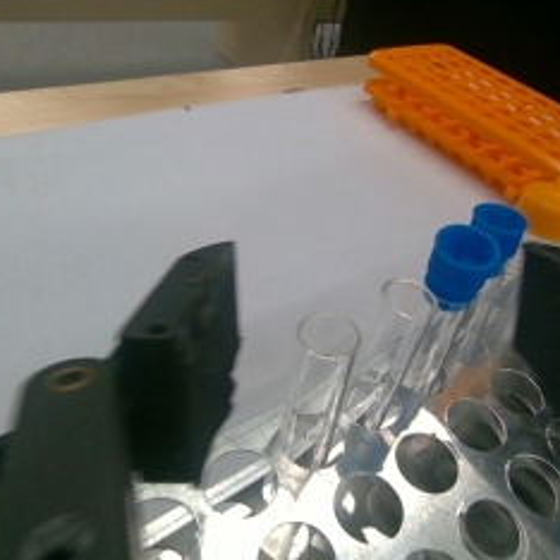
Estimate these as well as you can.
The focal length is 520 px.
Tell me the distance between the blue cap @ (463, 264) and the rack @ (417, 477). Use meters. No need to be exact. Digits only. 0.06
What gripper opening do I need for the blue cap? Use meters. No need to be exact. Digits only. 0.02
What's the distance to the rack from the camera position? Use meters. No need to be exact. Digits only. 0.14
